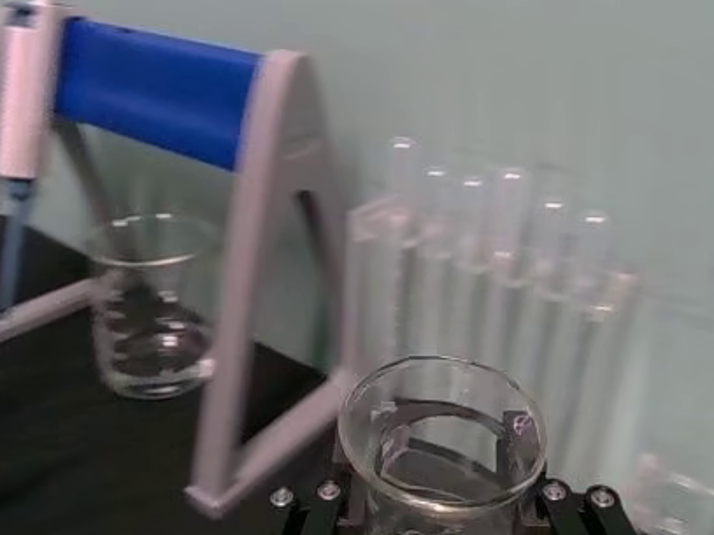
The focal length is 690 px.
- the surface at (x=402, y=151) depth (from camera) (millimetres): 381
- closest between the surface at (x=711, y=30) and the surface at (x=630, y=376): surface at (x=711, y=30)
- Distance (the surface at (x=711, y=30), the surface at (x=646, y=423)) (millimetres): 228
